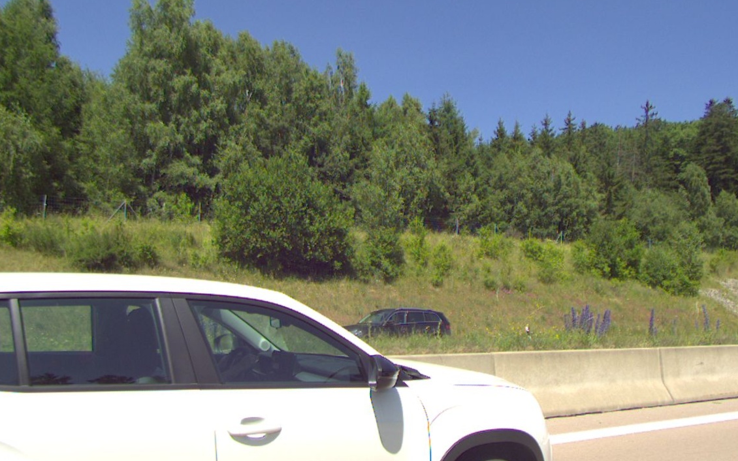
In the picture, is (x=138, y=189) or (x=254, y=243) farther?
(x=138, y=189)

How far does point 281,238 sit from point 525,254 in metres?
26.3

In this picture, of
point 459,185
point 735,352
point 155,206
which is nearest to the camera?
point 735,352

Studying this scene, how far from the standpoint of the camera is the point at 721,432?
24.4 feet

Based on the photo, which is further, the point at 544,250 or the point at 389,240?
the point at 544,250

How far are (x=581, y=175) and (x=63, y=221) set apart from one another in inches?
2322

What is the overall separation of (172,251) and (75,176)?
13.6 m

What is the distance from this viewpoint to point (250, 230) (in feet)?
125

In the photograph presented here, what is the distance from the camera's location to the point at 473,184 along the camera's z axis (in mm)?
66796

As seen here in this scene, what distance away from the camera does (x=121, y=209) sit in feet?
130

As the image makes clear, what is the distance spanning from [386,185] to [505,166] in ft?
96.5

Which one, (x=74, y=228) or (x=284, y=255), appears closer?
(x=74, y=228)

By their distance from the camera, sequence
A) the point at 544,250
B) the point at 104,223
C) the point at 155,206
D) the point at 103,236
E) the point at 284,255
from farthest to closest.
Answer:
1. the point at 544,250
2. the point at 155,206
3. the point at 284,255
4. the point at 104,223
5. the point at 103,236

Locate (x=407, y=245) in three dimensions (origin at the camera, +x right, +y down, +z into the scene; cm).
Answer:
(266, 107, 4696)

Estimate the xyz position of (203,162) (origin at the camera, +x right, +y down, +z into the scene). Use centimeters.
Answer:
(-1196, -471, 4606)

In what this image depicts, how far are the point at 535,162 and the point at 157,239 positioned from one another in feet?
155

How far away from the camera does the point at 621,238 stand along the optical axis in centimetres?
6014

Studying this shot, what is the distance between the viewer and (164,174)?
152ft

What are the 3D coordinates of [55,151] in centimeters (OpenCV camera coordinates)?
(-2027, -490, 4079)

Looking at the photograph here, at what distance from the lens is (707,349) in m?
10.9

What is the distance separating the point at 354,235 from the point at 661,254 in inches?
1168

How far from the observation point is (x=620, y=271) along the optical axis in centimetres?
5703

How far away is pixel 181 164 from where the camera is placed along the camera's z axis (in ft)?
144
